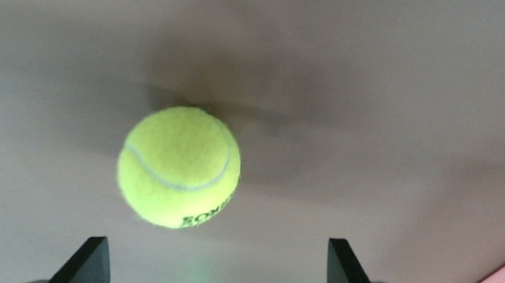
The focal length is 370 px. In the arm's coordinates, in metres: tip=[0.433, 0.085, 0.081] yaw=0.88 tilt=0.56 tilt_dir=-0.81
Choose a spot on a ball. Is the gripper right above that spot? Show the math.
Ball: pixel (180, 167)
Spot straight below the gripper: (231, 176)
Error right in the picture ≈ -0.024 m
Error up in the picture ≈ 0.014 m
Picture right, in the arm's axes = (cos(yaw), sin(yaw)) = (cos(0.88), sin(0.88)) = (0.637, 0.771)
Picture up, in the arm's axes = (-sin(yaw), cos(yaw)) = (-0.771, 0.637)
Move = error right × picture right + error up × picture up = -0.024 × (0.637, 0.771) + 0.014 × (-0.771, 0.637) = (-0.026, -0.010) m
Target = tip + move = (0.433, 0.085) + (-0.026, -0.010) = (0.407, 0.075) m
Length of the move = √((-0.026)² + (-0.010)²) = 0.028 m
Lined up (within 0.02 m)? 0.028 ≥ 0.02, so no
